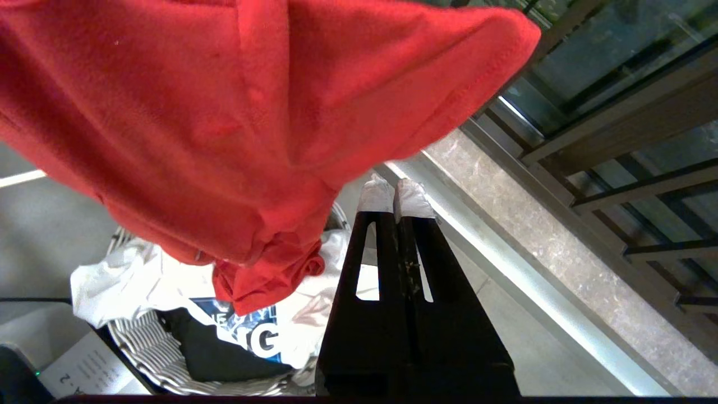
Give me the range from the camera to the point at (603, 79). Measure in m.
0.563 meters.
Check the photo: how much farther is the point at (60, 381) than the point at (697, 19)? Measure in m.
0.132 meters.
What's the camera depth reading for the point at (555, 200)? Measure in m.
0.681 meters.
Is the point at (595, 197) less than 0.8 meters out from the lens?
Yes.
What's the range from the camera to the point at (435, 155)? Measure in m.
0.715 meters.
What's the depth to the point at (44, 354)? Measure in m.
0.562 meters.
